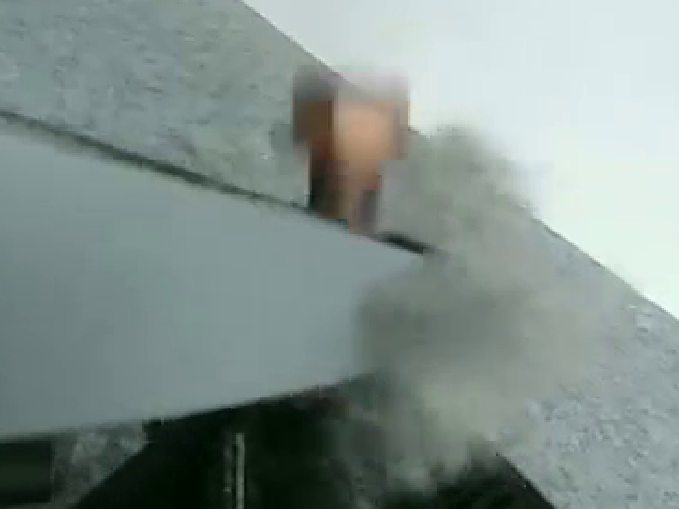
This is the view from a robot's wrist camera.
* **real distance pixel (279, 414) to pixel (652, 15) (inches):** 15
* **pixel (301, 408) depth from viewpoint (inches):** 5
* **Distance (pixel (667, 185), pixel (534, 166)) (inches):** 3
* **measured distance pixel (301, 408) to pixel (135, 508) (inches):** 1
* **pixel (652, 15) distance to camera (inches):** 17
* **pixel (279, 414) depth from viewpoint (inches):** 5
